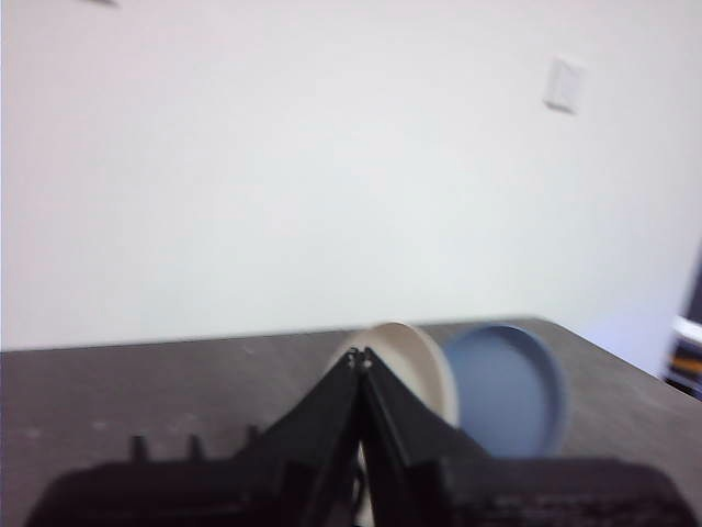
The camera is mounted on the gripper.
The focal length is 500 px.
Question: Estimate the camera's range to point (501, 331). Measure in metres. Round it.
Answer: 0.62

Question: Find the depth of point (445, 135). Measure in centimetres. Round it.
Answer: 91

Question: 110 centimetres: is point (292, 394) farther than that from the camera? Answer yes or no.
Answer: No

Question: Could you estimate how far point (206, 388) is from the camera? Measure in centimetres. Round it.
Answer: 68

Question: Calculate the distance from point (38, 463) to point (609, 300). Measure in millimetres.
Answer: 1278

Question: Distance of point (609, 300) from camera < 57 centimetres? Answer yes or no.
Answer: No

